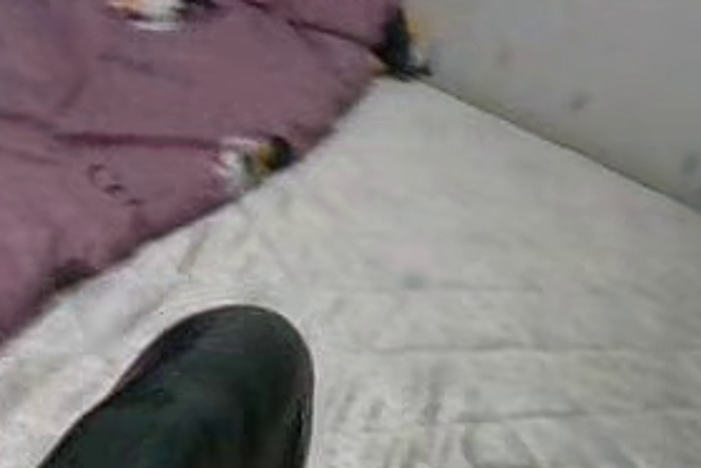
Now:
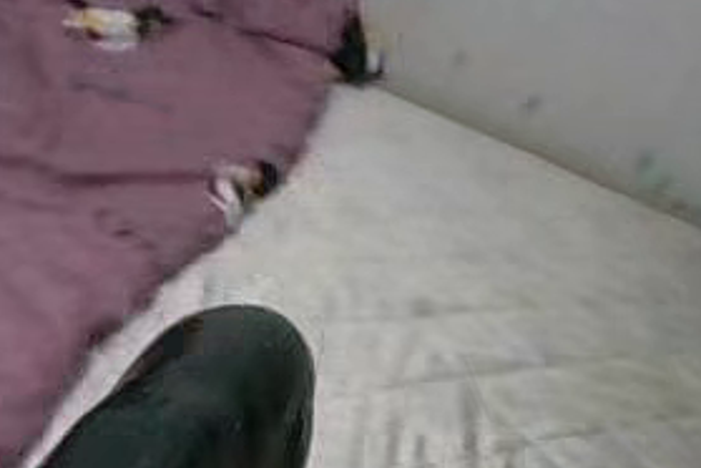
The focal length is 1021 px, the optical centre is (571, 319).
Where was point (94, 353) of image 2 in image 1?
[58, 295]
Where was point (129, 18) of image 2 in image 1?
[173, 3]
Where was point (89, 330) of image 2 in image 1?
[54, 272]
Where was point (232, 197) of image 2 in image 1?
[238, 167]
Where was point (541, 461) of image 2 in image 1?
[506, 436]
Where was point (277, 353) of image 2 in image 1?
on the gripper
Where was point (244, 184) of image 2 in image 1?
[254, 157]
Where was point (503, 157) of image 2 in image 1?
[542, 153]
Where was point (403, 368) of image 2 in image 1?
[379, 335]
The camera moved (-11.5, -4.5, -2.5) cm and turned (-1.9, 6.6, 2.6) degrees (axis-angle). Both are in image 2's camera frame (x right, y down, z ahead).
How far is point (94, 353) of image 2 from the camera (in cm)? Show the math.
In image 1: (58, 295)
Lens distortion: small
Without the rotation = (58, 295) rotated by (1.9, -6.6, -2.6) degrees = (-101, 286)
Shift in x = -101 − 94 = -195 px
Pixels from centre = -101 − 571 = -672 px
Depth = (focal length × move right − pixels from centre × move ahead) / shift = (1021 × (-11.5) − (-672) × (-2.5)) / (-195) = (-11741.5 − 1680) / (-195) = -13421.5 / (-195) = 68.8 cm
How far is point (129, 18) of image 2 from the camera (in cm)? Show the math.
In image 1: (173, 3)
Lens distortion: small
Without the rotation = (173, 3) rotated by (1.9, -6.6, -2.6) degrees = (9, -31)
Shift in x = 9 − 129 = -120 px
Pixels from centre = 9 − 571 = -562 px
Depth = (focal length × move right − pixels from centre × move ahead) / shift = (1021 × (-11.5) − (-562) × (-2.5)) / (-120) = (-11741.5 − 1405) / (-120) = -13146.5 / (-120) = 109.6 cm
